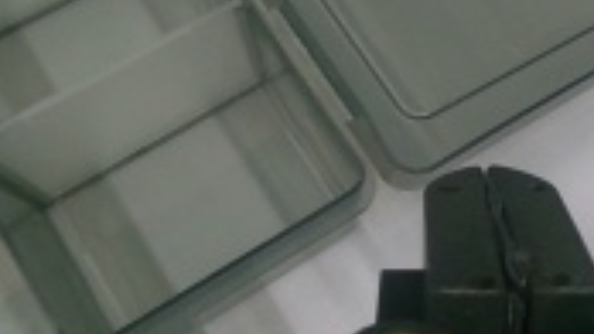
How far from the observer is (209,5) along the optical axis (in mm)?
209

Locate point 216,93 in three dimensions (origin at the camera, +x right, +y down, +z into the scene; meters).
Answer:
(-0.019, -0.018, 0.191)

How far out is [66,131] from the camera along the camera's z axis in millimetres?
170

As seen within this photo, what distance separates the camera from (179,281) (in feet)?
0.609

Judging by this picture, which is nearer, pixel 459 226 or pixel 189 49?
pixel 459 226

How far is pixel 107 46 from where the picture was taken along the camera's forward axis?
0.678ft

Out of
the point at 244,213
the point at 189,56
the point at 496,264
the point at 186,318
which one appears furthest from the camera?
the point at 244,213

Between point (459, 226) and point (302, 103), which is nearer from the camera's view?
point (459, 226)

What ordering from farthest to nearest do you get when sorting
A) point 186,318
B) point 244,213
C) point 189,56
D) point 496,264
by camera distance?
1. point 244,213
2. point 189,56
3. point 186,318
4. point 496,264

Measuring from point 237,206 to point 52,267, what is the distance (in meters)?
0.044

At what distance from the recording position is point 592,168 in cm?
18.8

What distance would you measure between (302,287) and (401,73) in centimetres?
6.3

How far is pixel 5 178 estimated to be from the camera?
171mm

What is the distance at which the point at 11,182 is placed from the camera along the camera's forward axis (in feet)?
0.572

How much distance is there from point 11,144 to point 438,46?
0.107 metres

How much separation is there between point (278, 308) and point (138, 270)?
0.035 metres

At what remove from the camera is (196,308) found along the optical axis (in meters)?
0.149

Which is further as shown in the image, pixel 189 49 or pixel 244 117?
pixel 244 117

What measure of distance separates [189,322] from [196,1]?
0.317ft

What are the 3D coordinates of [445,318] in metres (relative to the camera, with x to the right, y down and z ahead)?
(0.016, 0.016, 0.076)

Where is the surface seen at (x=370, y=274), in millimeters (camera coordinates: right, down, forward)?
(19, 27, 184)

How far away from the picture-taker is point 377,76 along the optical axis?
0.647 feet

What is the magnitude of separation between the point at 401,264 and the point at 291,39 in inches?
2.51
